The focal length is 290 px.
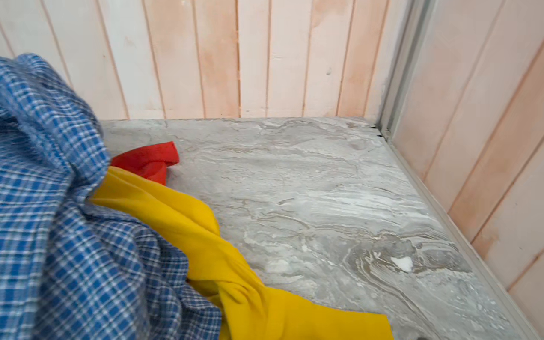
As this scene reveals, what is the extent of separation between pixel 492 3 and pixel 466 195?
0.22 metres

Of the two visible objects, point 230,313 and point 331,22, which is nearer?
point 230,313

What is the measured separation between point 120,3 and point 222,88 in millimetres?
181

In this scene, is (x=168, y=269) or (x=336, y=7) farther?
(x=336, y=7)

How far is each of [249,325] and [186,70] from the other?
0.42 m

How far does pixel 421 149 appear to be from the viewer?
480 mm

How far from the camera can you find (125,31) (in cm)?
46.3

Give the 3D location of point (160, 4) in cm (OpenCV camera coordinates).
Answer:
(-16.6, -23.0, 44.9)

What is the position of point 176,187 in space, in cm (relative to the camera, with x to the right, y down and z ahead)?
(-12.2, 2.3, 36.8)

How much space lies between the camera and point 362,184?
0.38m

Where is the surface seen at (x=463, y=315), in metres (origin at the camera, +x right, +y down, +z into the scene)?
(0.172, 0.123, 0.243)

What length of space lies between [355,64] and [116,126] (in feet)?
1.36

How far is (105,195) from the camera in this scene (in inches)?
9.12

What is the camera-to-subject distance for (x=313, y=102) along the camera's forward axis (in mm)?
543

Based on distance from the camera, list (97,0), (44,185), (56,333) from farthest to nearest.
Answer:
1. (97,0)
2. (44,185)
3. (56,333)

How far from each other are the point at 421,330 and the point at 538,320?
0.16 m

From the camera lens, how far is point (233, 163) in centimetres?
41.3

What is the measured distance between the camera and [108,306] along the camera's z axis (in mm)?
130

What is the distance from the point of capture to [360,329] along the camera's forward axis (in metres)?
0.22

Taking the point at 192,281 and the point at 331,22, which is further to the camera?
the point at 331,22

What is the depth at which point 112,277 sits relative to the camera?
13.4 cm

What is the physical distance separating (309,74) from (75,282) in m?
0.47

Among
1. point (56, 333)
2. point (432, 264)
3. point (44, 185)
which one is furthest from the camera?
point (432, 264)
